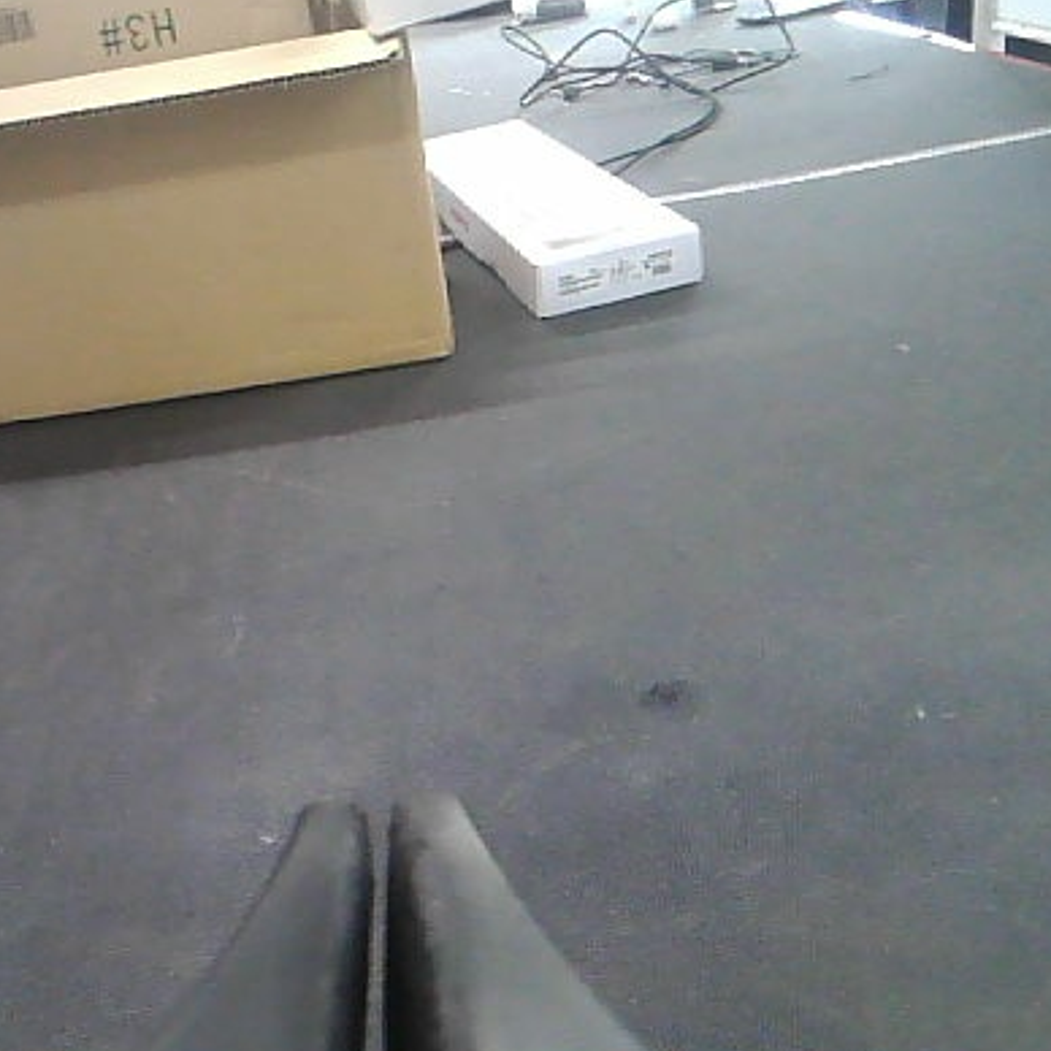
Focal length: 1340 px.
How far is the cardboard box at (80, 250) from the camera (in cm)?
99.8
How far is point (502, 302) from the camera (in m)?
1.131
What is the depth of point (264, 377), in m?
1.033
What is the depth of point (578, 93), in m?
1.894
